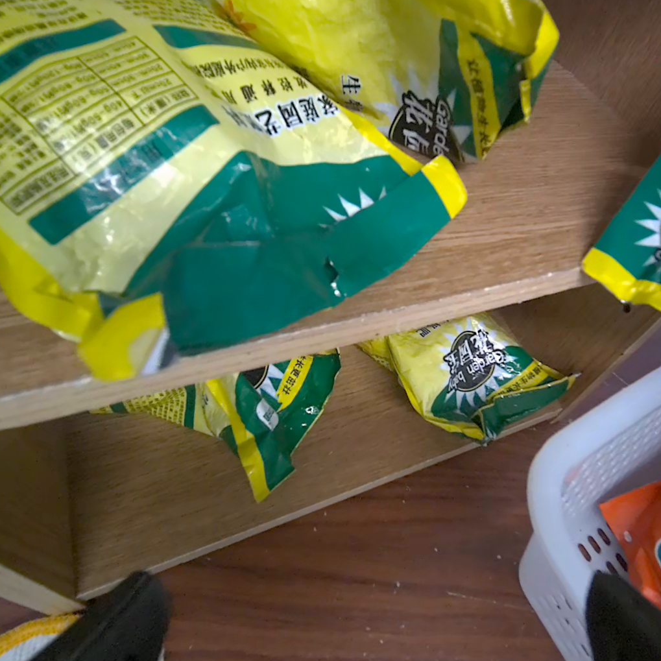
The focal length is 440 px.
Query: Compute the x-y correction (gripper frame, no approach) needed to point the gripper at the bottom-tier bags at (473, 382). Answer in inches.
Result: 2.5 right; 2.4 down
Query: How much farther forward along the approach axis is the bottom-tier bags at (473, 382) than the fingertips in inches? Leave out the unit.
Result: 6.3
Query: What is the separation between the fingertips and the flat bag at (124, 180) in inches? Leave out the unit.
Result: 3.9
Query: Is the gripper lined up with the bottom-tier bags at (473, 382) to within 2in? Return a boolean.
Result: False
